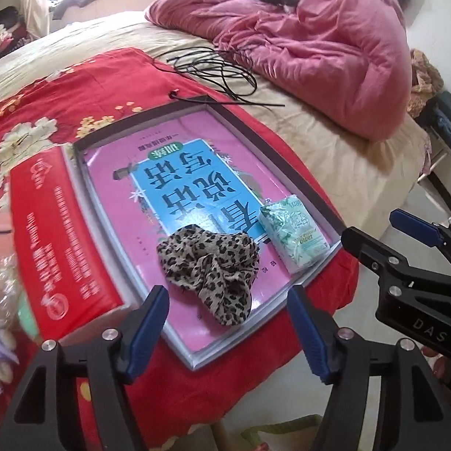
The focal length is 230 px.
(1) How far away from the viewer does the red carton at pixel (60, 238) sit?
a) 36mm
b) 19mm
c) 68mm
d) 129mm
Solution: d) 129mm
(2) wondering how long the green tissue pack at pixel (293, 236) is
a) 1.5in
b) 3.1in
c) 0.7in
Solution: b) 3.1in
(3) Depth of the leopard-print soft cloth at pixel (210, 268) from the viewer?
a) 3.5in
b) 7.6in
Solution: b) 7.6in
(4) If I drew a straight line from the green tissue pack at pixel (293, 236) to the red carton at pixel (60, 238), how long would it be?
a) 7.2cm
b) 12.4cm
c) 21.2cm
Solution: c) 21.2cm
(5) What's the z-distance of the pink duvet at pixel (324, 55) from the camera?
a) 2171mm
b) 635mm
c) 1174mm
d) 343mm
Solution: d) 343mm
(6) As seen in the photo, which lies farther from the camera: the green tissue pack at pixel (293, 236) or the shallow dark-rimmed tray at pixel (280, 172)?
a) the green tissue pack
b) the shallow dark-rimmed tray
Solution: b) the shallow dark-rimmed tray
